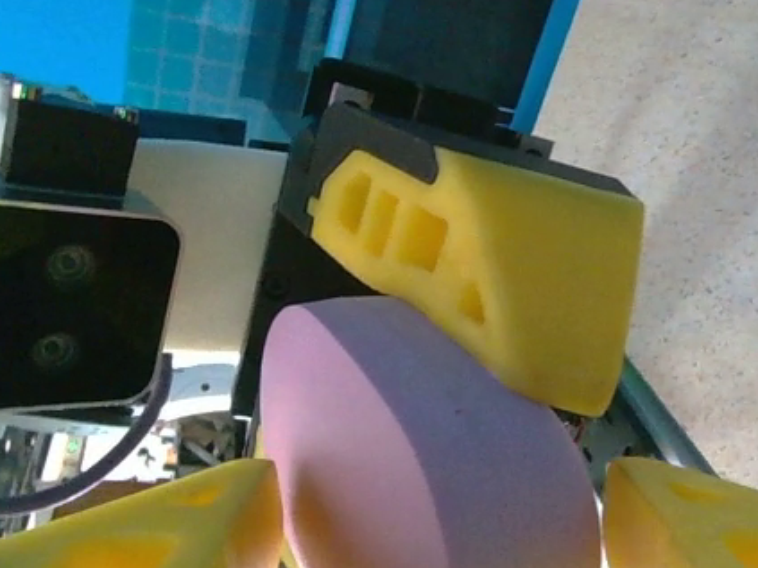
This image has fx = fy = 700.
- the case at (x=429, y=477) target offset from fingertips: 0.2 cm to the left, 1.5 cm up and 1.2 cm back.
